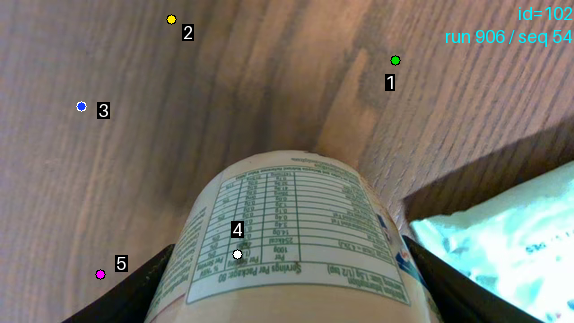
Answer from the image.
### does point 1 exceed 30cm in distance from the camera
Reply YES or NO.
NO

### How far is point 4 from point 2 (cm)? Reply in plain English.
The estimated distance from point 2 to point 4 is 12.6cm.

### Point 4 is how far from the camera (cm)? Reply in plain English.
Point 4 is at a depth of 6.3cm.

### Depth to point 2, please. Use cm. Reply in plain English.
The camera is separated from point 2 by 14.1cm.

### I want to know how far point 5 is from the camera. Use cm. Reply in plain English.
The depth of point 5 is 15.8cm.

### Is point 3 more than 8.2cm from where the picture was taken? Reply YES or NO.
YES

